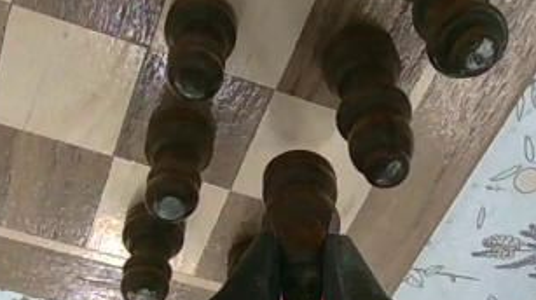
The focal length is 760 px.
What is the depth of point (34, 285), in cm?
20.3
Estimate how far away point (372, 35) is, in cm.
16.4
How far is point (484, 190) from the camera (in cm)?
22.5
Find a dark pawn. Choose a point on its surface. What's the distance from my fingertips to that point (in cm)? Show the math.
Where the fingertips would meet: at (305, 253), depth ≈ 14.9 cm
Dark pawn: at (360, 60), depth ≈ 16.0 cm
Forward = object depth - fingertip depth = 16.0 - 14.9 = 1.1 cm
Right of the fingertips ≈ 1.2 cm
Down from the fingertips ≈ -4.0 cm
Total distance = √(forward² + right² + down²) = √(1.1² + 1.2² + (-4.0)²) = 4.3 cm
